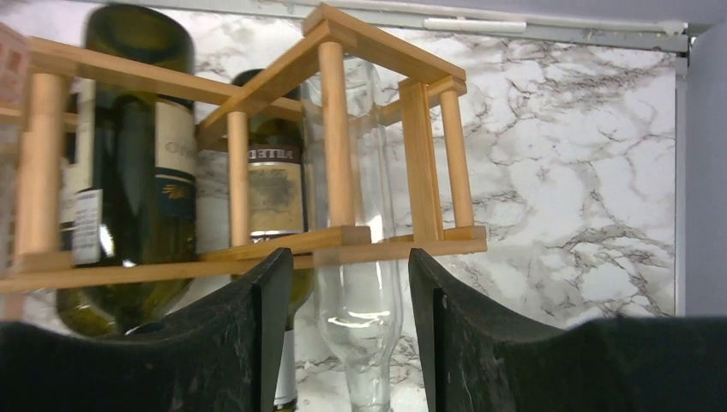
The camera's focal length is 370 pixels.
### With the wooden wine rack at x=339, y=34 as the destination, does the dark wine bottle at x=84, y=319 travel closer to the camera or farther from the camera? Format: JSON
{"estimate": "closer"}

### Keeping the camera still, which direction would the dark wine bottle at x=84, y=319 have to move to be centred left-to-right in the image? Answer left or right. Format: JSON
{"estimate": "right"}

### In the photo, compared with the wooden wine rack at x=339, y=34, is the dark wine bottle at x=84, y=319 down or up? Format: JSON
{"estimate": "down"}

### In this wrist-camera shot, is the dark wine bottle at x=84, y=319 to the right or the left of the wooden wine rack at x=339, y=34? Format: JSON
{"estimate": "left"}

